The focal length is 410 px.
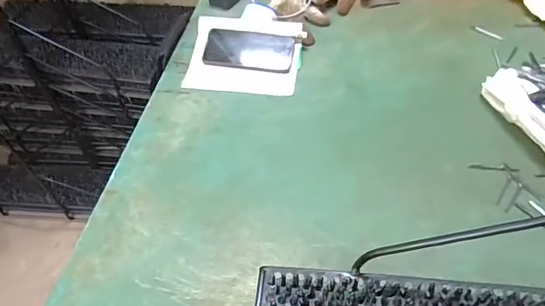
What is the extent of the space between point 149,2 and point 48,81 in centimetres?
38.7

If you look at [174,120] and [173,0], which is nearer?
[174,120]

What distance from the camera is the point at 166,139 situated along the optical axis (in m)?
0.650

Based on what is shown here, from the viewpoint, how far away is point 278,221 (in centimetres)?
54.0

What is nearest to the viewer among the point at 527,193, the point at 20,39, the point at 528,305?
the point at 528,305

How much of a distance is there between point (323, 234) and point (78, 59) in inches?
33.99

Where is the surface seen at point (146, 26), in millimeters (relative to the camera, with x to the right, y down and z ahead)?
(-366, -369, 1203)

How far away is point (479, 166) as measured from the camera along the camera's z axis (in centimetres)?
58.1

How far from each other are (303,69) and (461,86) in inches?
10.87

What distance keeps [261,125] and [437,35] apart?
422 mm

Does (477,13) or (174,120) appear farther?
(477,13)

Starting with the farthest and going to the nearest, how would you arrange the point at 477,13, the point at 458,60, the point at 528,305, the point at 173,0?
the point at 173,0 > the point at 477,13 > the point at 458,60 > the point at 528,305

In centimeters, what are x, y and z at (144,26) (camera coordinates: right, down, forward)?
(-37.0, -36.8, 119.9)

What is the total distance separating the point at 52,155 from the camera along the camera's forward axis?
1.307 metres

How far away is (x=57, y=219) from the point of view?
1.264 meters

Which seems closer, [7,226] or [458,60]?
[458,60]

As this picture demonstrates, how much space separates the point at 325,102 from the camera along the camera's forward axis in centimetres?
70.2

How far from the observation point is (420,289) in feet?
1.297

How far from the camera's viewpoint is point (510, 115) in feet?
2.015

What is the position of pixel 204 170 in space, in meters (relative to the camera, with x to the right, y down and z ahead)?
(-0.099, 0.026, 0.603)

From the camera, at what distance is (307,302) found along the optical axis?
39.7cm

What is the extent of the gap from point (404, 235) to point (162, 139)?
1.258 ft

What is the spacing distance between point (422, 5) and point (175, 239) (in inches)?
28.07
